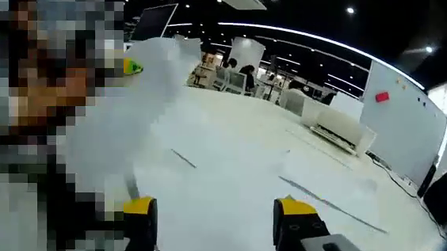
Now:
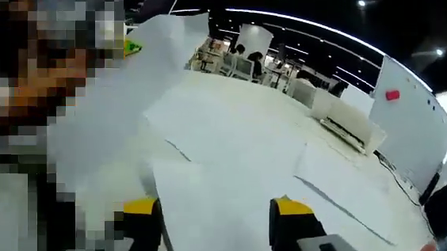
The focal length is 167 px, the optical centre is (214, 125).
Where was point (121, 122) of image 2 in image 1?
[130, 134]
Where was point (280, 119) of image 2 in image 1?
[272, 129]
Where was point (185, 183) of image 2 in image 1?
[190, 183]
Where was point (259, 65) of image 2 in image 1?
[251, 78]
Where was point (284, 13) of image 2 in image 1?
[275, 25]
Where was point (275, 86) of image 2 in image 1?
[267, 98]
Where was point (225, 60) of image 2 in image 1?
[218, 74]
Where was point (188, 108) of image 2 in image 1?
[187, 121]
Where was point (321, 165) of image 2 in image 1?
[311, 169]
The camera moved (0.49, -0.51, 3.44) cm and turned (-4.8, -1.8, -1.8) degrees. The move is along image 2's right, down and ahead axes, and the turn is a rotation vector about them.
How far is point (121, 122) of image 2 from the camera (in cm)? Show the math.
Match in image 1: (130, 134)
Lens distortion: too large to triangulate
Depth by eye ≈ 19.9 cm
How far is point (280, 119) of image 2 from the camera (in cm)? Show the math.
Match in image 1: (272, 129)
Lens distortion: small
Corrected for the turn = (272, 129) rotated by (4.8, 1.8, 1.8) degrees = (278, 117)
Disparity in x = 278 − 280 = -2 px, too small to triangulate
Depth by eye ≈ 45.4 cm
